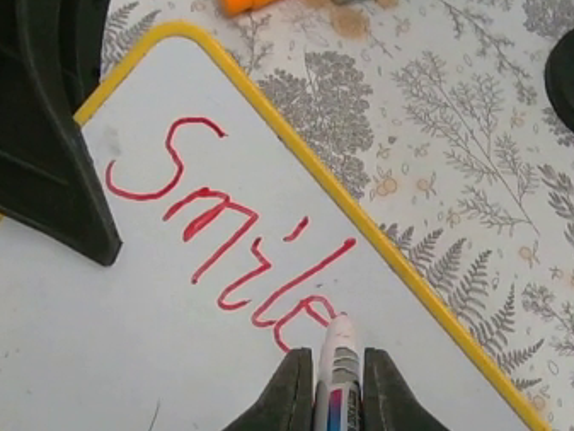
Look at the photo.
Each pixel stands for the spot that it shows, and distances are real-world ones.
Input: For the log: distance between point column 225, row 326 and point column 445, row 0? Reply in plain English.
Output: The Euclidean distance from point column 225, row 326 to point column 445, row 0 measures 381 millimeters.
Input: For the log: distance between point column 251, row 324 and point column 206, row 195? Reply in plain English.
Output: The Euclidean distance from point column 251, row 324 to point column 206, row 195 measures 56 millimeters.
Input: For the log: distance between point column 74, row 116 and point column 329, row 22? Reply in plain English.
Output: The Euclidean distance from point column 74, row 116 to point column 329, row 22 measures 294 millimeters.
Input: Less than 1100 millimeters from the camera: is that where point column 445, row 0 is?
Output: yes
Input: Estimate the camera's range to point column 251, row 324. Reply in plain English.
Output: Point column 251, row 324 sits 276 millimeters from the camera.
